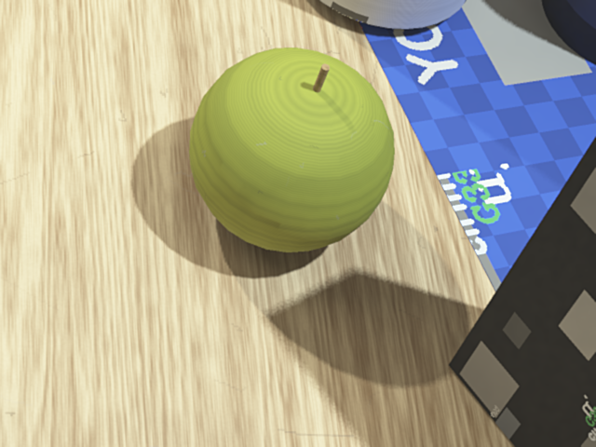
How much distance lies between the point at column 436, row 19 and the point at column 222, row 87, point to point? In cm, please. 12.4 cm.
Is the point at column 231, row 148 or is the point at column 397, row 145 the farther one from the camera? The point at column 397, row 145.
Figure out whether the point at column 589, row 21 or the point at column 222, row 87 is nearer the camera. The point at column 222, row 87.
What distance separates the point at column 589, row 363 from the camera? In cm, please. 44.7 cm.
